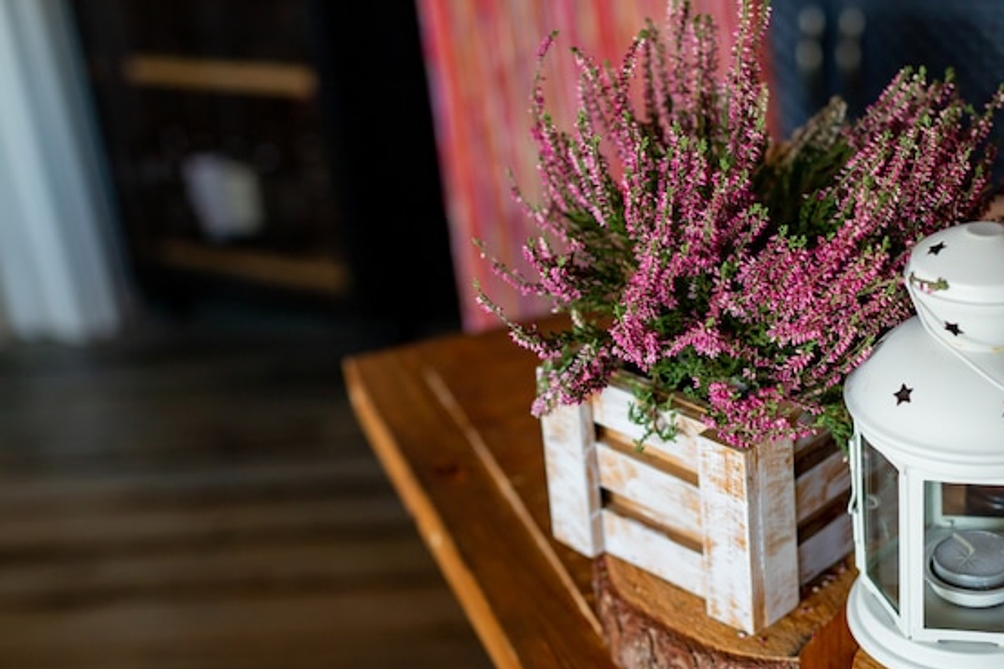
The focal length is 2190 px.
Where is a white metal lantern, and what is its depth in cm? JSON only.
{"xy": [979, 468], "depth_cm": 91.3}
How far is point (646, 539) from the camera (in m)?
1.08
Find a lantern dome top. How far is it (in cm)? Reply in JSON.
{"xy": [983, 401], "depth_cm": 91.1}
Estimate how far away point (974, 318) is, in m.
0.90
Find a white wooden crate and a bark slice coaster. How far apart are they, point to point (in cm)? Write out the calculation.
White wooden crate: pixel (698, 504), depth ≈ 103.9 cm
Bark slice coaster: pixel (725, 653), depth ≈ 102.3 cm
Gap across the image ≈ 7.0 cm
Depth gap = 103.9 − 102.3 = 1.6 cm
Distance = √(gap across the image² + depth gap²) = √(7.0² + 1.6²) = 7.2 cm
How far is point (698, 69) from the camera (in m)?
1.06
